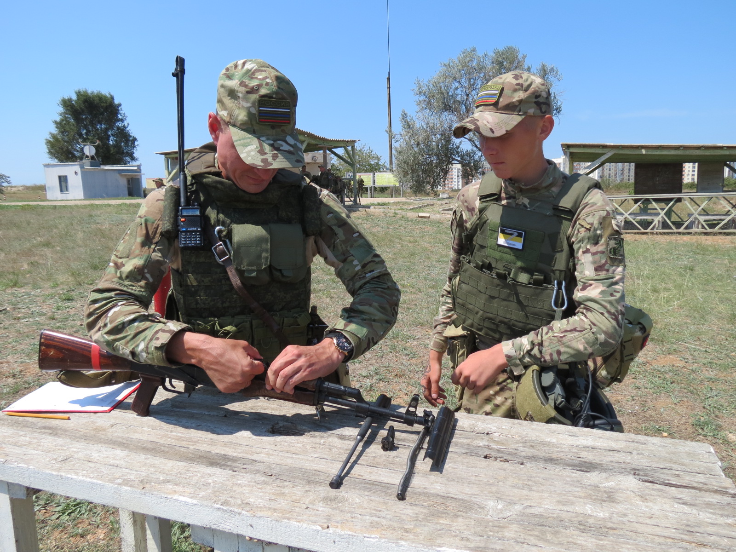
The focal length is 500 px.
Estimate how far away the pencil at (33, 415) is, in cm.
197.1
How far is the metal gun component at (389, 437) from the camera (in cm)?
167.6
